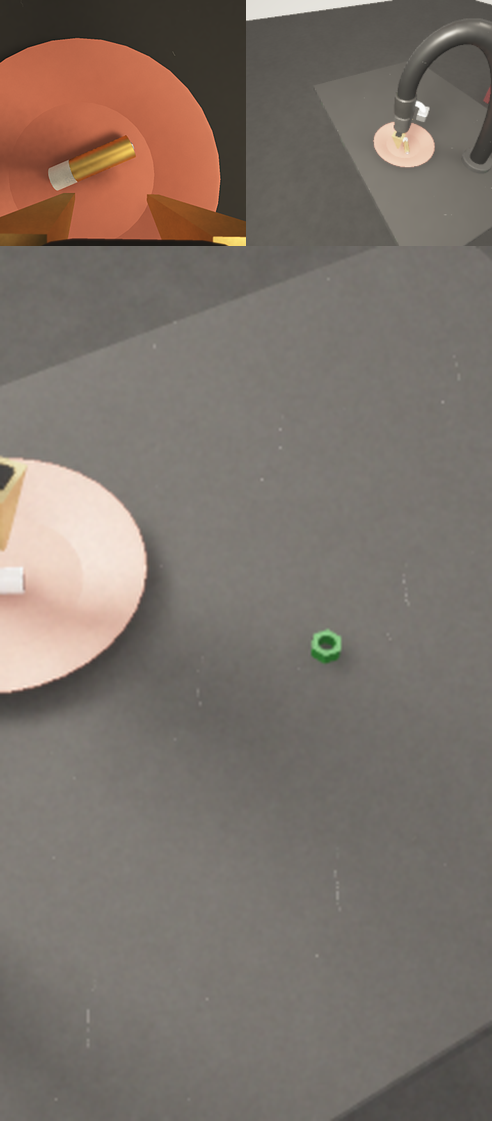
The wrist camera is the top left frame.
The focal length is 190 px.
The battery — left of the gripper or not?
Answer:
Yep
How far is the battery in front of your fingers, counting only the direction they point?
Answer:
Roughly 1.4 centimetres
